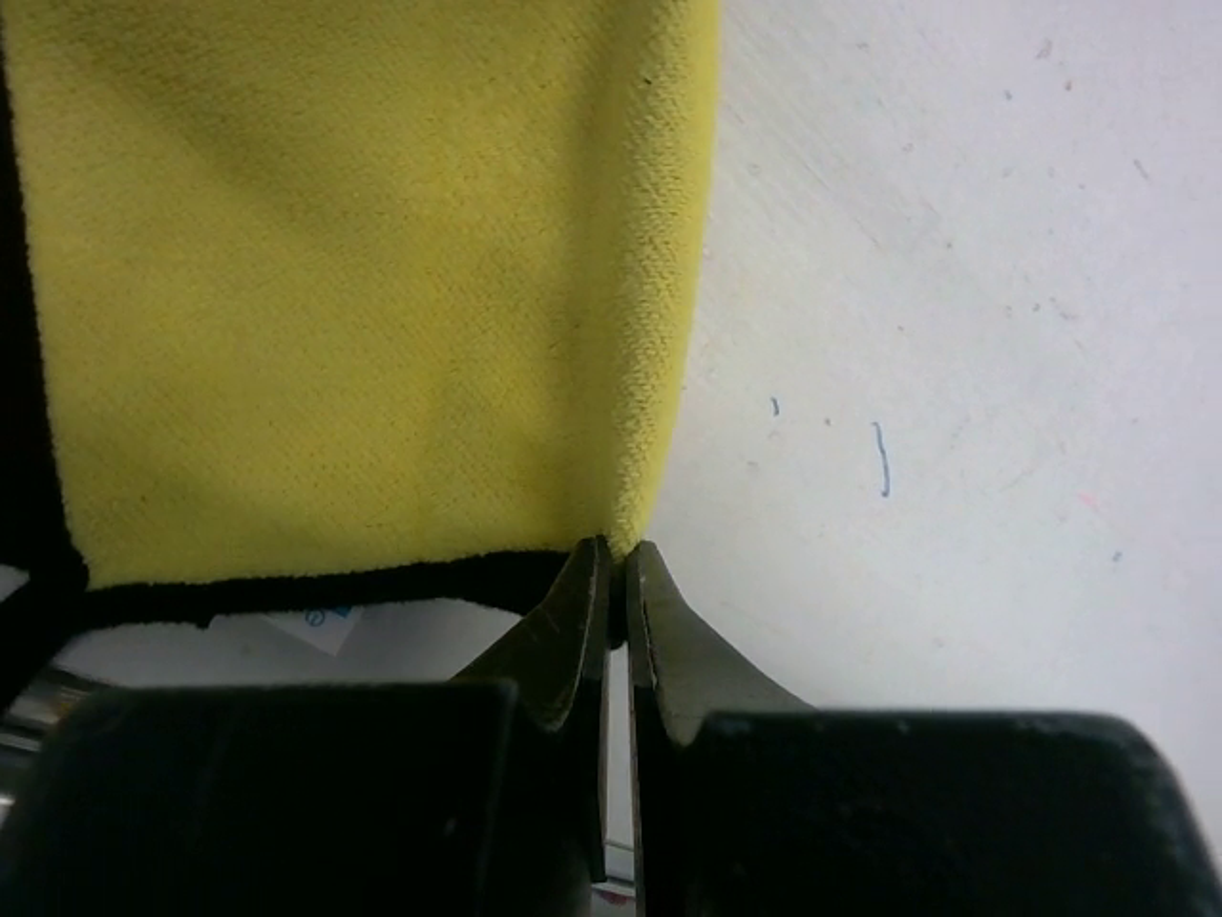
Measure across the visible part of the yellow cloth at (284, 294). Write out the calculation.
Physical size ≈ 12.4 cm
Endpoints: (37, 294), (694, 294)
Size in pixels = 694 - 37 = 657 px
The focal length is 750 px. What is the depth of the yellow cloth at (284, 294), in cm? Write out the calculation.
Distance from the camera = focal length × physical size / size in pixels = 750 × 12.4 / 657 = 14.2 cm
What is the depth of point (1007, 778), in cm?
3.2
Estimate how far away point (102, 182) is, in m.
0.139
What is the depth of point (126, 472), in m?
0.147
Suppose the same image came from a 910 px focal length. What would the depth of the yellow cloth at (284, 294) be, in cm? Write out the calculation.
Distance from the camera = focal length × physical size / size in pixels = 910 × 12.4 / 657 = 17.2 cm
